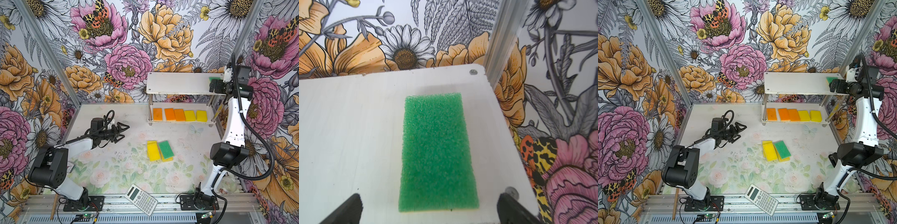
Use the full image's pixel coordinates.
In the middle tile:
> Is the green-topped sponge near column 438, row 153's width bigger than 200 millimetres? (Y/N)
N.
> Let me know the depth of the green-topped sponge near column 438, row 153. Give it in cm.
Around 12.8 centimetres.
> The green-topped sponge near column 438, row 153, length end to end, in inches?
Around 4.2 inches.
